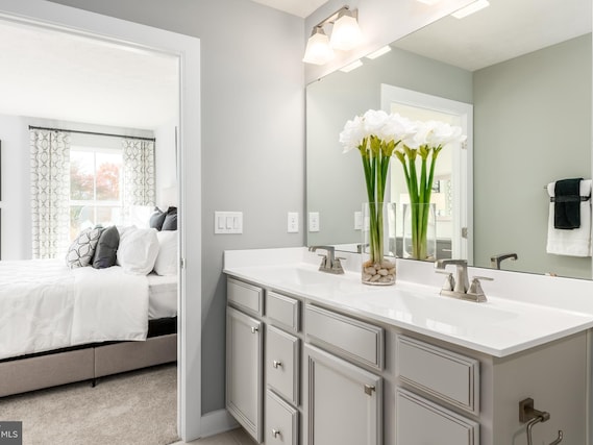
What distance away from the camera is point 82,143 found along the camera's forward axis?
5250 millimetres

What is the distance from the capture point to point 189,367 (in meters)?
2.06

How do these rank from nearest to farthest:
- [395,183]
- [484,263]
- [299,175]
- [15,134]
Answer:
1. [484,263]
2. [395,183]
3. [299,175]
4. [15,134]

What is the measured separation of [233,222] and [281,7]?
1295 mm

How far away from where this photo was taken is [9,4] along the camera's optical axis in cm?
159

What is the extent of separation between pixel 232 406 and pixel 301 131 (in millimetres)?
1640

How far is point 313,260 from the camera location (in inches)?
93.2

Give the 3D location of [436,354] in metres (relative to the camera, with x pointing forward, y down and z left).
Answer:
(1.04, 0.35, -0.37)

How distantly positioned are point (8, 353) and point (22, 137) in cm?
354

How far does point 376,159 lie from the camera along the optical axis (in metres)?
1.82

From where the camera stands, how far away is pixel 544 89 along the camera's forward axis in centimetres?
135

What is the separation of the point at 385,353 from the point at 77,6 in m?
1.95

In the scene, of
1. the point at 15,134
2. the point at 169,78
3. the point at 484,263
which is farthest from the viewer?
the point at 15,134

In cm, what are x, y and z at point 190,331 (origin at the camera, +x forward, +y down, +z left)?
(207, 59, 57)

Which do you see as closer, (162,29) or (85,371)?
(162,29)

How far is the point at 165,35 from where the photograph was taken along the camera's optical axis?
1944mm

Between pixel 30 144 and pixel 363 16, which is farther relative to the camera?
pixel 30 144

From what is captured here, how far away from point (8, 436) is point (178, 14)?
2.18m

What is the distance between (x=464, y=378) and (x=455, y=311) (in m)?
0.47

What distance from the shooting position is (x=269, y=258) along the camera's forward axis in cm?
230

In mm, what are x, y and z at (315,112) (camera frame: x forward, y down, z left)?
(2367, -671, -112)

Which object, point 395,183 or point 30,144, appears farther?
point 30,144

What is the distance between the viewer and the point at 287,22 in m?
2.35
